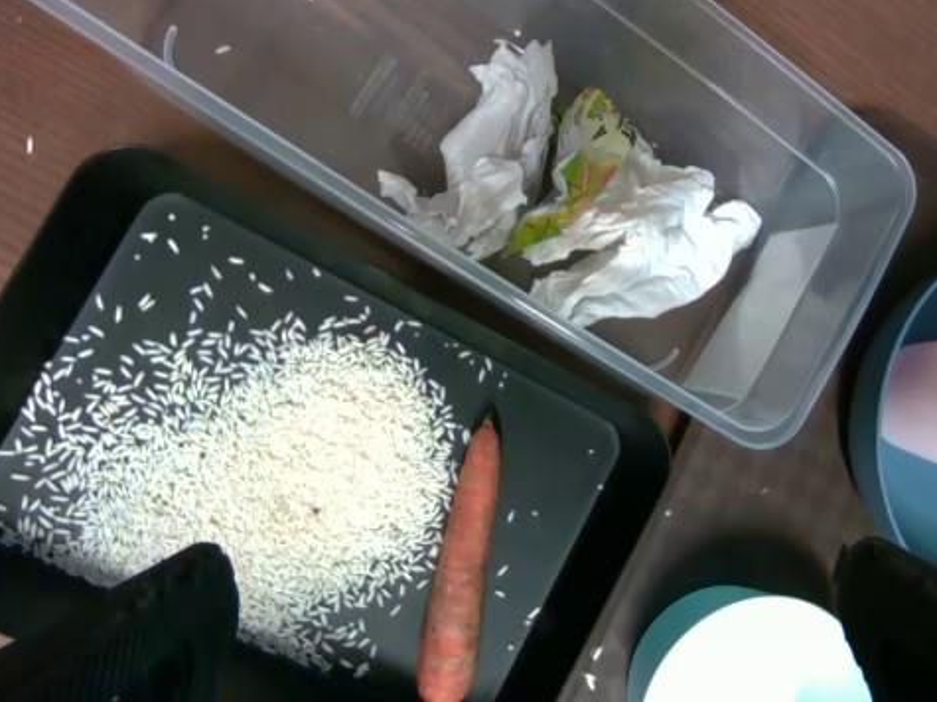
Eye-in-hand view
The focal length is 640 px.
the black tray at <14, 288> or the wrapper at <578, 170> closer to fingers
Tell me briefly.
Closest is the wrapper.
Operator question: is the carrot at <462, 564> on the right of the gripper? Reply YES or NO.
NO.
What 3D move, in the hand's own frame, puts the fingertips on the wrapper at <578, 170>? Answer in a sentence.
It's 2.0 centimetres right, 2.3 centimetres up and 19.4 centimetres forward in the gripper's frame.
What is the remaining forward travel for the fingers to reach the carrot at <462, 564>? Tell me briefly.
Estimated 14.4 centimetres.
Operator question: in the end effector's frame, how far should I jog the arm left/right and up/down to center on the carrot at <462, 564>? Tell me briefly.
The gripper should go 3.0 centimetres left and 14.1 centimetres down.
